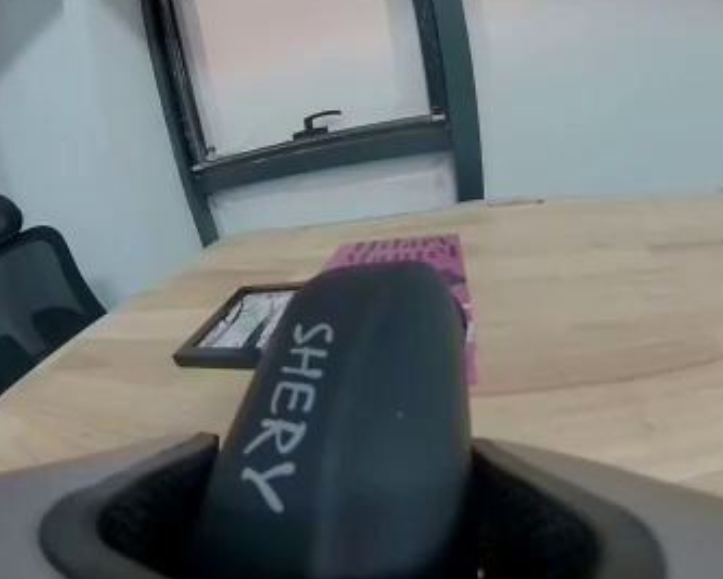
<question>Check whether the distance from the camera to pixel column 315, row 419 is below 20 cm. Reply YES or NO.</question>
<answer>YES</answer>
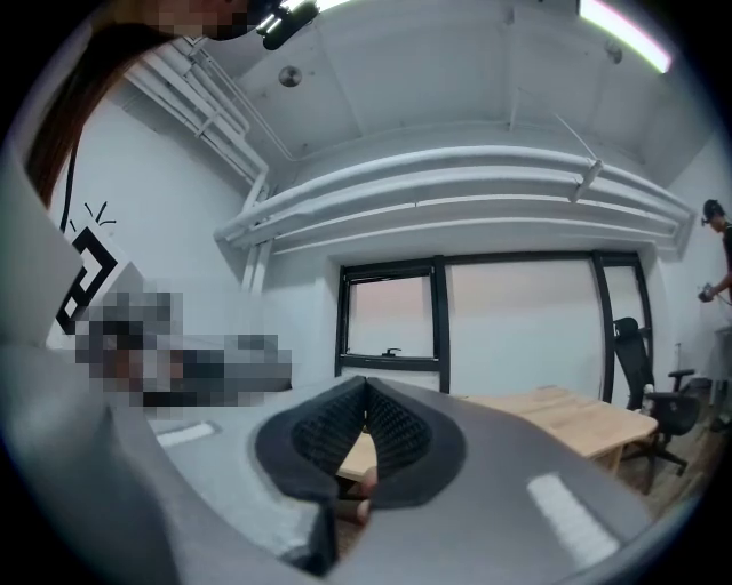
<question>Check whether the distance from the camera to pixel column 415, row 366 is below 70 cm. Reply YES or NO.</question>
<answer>NO</answer>
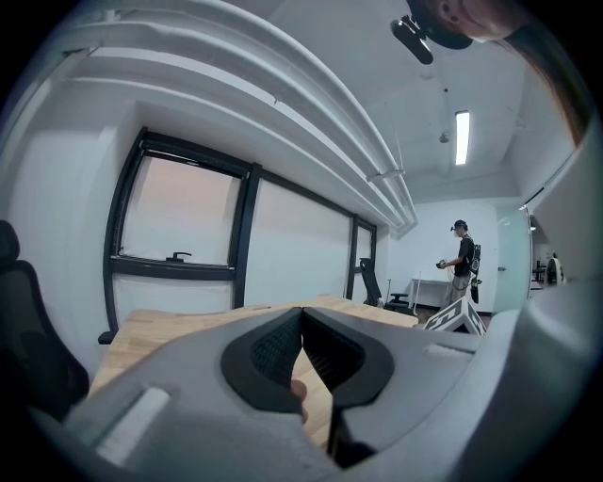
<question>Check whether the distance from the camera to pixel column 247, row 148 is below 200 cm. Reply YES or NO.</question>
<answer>YES</answer>
